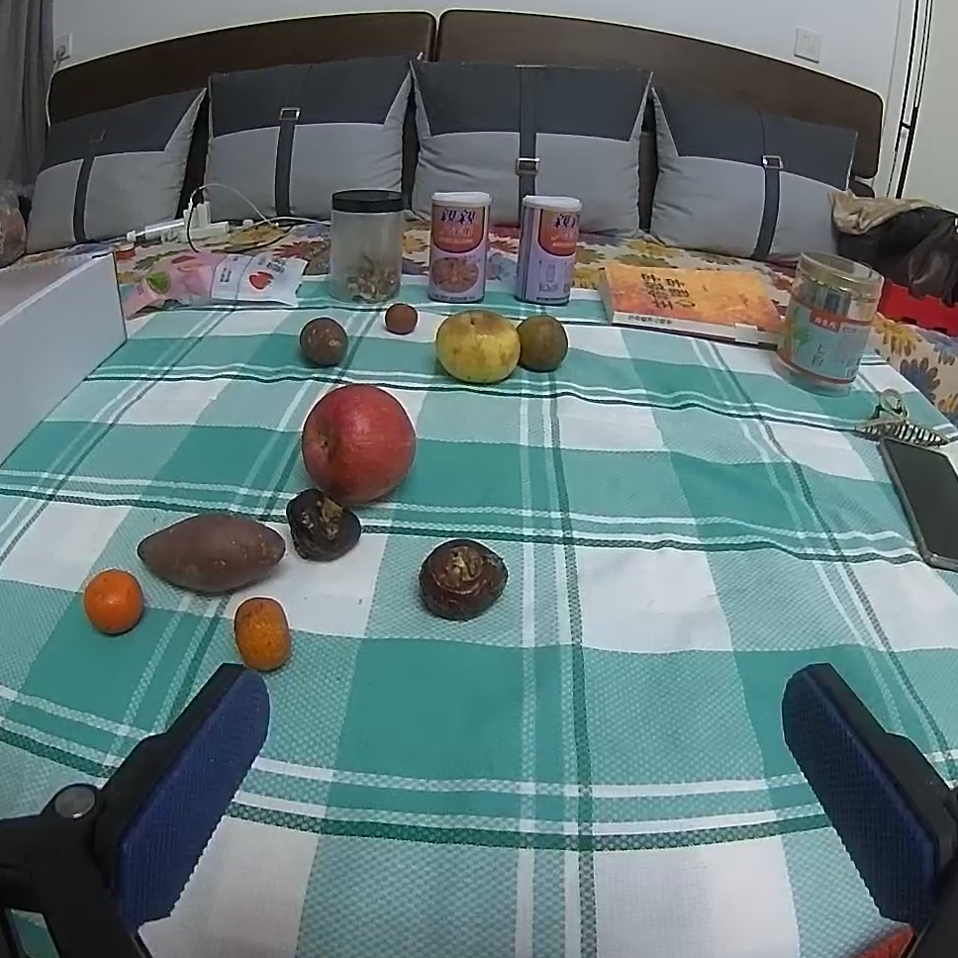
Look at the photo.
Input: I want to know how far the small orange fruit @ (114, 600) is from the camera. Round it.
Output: Approximately 10 in
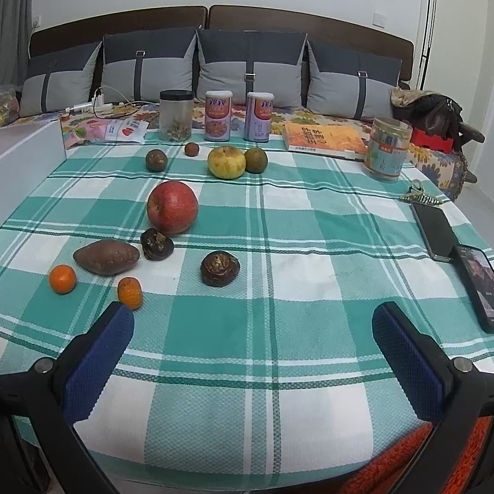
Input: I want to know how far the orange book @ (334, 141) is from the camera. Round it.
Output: Approximately 26 in
